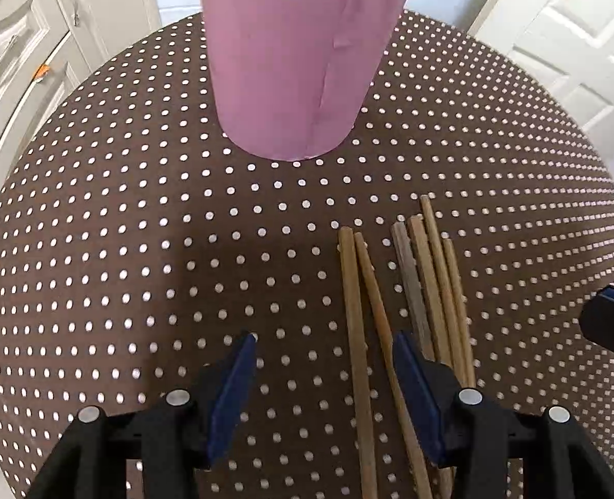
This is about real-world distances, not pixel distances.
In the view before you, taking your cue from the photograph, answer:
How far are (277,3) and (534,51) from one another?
903 millimetres

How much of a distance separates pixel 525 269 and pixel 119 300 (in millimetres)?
225

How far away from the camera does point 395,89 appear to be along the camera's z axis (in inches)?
7.30

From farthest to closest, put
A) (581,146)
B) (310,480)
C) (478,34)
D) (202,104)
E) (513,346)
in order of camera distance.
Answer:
(478,34) > (581,146) > (202,104) > (513,346) > (310,480)

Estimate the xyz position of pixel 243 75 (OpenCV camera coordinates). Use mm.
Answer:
(-25, -67, 108)

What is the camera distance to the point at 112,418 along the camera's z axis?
0.220 feet

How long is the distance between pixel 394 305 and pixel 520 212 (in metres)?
0.11

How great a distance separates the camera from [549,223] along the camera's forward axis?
0.573ft

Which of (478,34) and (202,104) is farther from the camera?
(478,34)

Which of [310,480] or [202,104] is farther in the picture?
[202,104]

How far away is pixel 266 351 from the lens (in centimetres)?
13.3

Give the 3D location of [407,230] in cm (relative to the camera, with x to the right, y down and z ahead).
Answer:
(5.1, -1.0, 15.7)

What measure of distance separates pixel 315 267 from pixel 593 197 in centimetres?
25.5

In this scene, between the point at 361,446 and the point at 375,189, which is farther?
the point at 375,189

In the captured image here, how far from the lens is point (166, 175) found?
15.1 centimetres

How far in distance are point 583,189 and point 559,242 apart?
81 mm

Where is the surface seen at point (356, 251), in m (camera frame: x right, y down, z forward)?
(0.023, 0.001, 0.151)

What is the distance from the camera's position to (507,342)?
0.15 m

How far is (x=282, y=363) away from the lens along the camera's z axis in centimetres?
13.2

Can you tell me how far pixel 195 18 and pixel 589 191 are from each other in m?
0.36

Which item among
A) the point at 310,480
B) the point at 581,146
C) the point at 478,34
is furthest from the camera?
the point at 478,34

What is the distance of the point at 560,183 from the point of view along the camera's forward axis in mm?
186

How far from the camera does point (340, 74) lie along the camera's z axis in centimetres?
10.7
